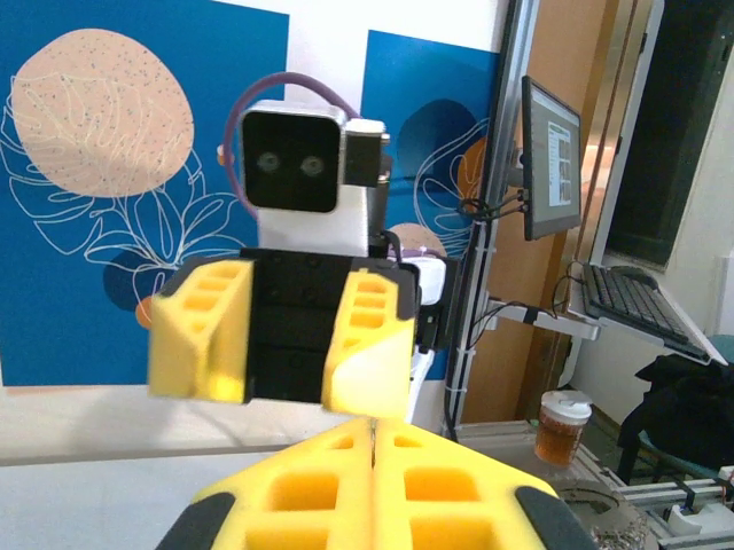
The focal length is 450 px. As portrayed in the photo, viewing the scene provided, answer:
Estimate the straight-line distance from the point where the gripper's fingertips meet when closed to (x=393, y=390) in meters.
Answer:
0.045

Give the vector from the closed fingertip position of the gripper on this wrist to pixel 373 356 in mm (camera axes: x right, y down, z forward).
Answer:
(0, -11, 40)

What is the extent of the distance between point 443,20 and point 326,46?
0.199 m

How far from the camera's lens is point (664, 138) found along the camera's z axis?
228.0cm

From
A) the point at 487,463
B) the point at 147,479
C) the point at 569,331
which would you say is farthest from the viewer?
the point at 569,331

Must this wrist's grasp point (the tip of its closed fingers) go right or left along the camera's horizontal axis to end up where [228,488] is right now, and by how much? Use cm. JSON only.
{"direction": "left", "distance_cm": 2.2}

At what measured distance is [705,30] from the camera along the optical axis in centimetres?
207.9

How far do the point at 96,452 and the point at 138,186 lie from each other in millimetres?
476

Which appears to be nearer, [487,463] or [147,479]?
[487,463]

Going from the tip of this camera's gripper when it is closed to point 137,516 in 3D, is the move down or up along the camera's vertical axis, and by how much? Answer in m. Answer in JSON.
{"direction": "down", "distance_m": 0.324}

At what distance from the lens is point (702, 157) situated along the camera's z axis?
82.93 inches

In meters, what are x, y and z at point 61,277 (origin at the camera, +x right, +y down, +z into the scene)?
(-0.481, 0.006, 0.701)

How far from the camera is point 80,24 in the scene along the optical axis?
611 millimetres

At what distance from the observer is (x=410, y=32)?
2.362ft

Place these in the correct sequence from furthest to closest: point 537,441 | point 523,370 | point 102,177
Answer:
point 523,370 > point 537,441 > point 102,177

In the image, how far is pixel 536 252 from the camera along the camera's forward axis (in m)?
1.120

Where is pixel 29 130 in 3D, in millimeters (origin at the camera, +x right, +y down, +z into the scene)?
(-481, -205, 634)

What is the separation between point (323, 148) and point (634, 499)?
0.886 m

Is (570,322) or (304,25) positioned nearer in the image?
(304,25)

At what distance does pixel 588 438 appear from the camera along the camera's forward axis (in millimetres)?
2378

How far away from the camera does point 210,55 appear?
66.0 centimetres

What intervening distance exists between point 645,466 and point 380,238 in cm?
200.5

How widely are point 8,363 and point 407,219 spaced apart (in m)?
0.698

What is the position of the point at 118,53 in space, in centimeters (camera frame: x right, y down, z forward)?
(-35.2, -31.3, 63.1)

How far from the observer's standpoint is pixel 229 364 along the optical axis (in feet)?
0.511

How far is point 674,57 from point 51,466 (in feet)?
9.446

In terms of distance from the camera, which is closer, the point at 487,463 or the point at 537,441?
the point at 487,463
